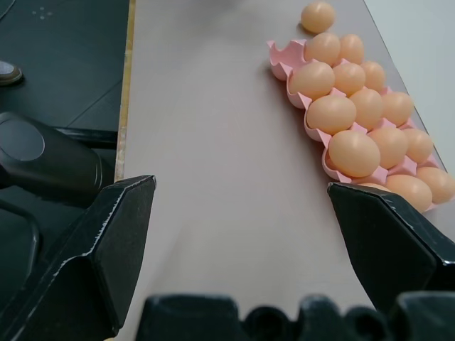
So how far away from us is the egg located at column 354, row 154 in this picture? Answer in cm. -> 24.6 centimeters
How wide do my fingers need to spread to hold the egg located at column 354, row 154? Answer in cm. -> 4.4 centimeters
